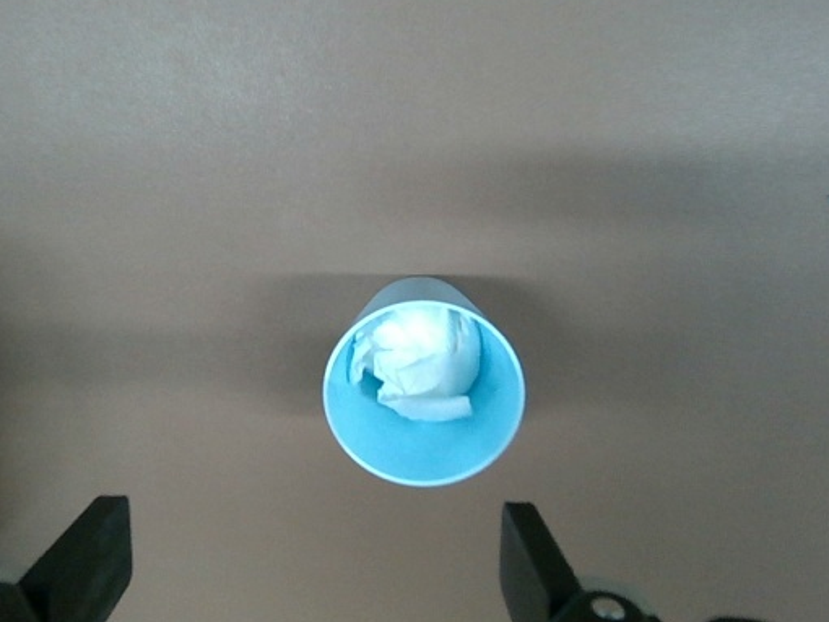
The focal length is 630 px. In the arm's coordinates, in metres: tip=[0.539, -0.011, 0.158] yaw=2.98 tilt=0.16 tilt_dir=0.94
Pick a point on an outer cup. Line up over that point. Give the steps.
Outer cup: pixel (403, 452)
Where the gripper would land: (351, 379)
Error right in the picture ≈ 0.023 m
Error up in the picture ≈ -0.029 m
Picture right, in the arm's axes = (cos(yaw), sin(yaw)) = (cos(2.98), sin(2.98)) = (-0.987, 0.161)
Picture up, in the arm's axes = (-sin(yaw), cos(yaw)) = (-0.161, -0.987)
Move = error right × picture right + error up × picture up = 0.023 × (-0.987, 0.161) + (-0.029) × (-0.161, -0.987) = (-0.018, 0.032) m
Target = tip + move = (0.539, -0.011) + (-0.018, 0.032) = (0.521, 0.021) m
Distance to move = √((-0.018)² + 0.032²) = 0.037 m
Already lined up (within 0.02 m)? 0.037 ≥ 0.02, so no
